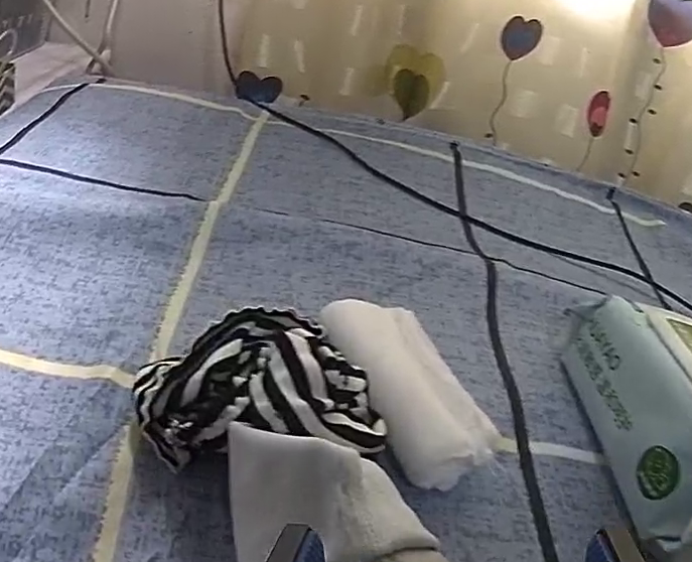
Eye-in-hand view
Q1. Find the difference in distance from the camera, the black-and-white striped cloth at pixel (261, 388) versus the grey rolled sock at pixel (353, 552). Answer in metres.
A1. 0.041 m

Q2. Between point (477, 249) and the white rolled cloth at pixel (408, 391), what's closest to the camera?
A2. the white rolled cloth at pixel (408, 391)

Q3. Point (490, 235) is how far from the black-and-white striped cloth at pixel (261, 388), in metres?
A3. 0.292 m

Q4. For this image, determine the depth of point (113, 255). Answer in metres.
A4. 0.312 m

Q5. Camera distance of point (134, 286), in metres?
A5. 0.296 m

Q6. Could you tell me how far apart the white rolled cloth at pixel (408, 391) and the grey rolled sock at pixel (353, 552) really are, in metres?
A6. 0.099 m

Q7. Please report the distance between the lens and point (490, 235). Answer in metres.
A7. 0.450 m

